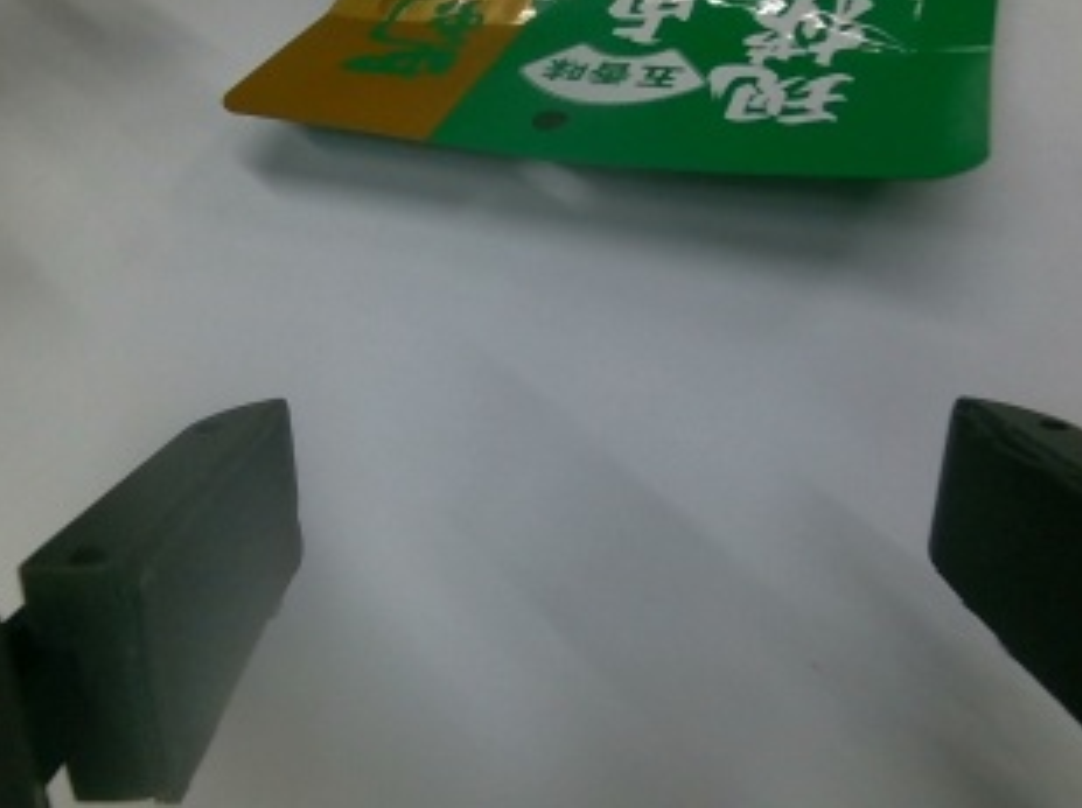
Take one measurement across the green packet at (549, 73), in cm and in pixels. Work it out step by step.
True span ≈ 16.3 cm
Opposite edges: (250, 73), (989, 73)
Span in the image = 989 − 250 = 739 px
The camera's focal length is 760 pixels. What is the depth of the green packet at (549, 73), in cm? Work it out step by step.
Distance = focal length × true span ÷ span in the image = 760 × 16.3 ÷ 739 = 16.8 cm
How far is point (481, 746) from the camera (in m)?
0.117
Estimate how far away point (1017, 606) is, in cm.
7.8
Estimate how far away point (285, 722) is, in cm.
12.4
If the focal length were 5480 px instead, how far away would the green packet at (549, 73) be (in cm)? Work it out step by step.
Distance = focal length × true span ÷ span in the image = 5480 × 16.3 ÷ 739 = 120.9 cm
